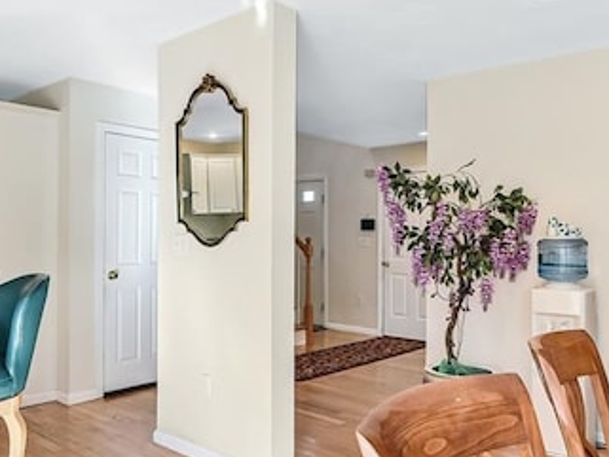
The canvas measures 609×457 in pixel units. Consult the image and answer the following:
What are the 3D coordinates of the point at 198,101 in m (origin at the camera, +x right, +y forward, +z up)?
(-0.59, 3.09, 0.68)

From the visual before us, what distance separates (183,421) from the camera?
3.09 metres

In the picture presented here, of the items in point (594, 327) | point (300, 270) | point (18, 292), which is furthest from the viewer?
point (300, 270)

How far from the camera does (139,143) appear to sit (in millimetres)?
4448

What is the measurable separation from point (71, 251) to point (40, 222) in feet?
1.07

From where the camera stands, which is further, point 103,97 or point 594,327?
point 103,97

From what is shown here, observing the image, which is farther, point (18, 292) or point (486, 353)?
point (486, 353)

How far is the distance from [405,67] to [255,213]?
1.64m

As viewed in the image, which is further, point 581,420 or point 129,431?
point 129,431

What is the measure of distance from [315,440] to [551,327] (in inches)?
59.3

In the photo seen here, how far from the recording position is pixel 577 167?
346cm

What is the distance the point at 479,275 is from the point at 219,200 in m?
1.66

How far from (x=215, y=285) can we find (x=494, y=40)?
2.07 metres

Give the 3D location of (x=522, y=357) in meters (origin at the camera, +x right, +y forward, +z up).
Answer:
(1.35, 3.57, -0.81)

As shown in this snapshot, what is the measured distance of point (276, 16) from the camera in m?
2.75

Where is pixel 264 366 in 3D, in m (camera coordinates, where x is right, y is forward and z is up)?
(-0.20, 2.71, -0.68)

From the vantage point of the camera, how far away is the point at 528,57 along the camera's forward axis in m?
3.59

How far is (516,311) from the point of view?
11.9 feet

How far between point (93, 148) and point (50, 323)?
1341mm

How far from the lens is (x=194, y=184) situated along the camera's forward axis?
3.13m

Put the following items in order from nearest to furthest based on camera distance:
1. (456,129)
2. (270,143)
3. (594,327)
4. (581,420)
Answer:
(581,420), (270,143), (594,327), (456,129)

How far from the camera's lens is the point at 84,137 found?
412 centimetres

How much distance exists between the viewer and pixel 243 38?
2.85 m
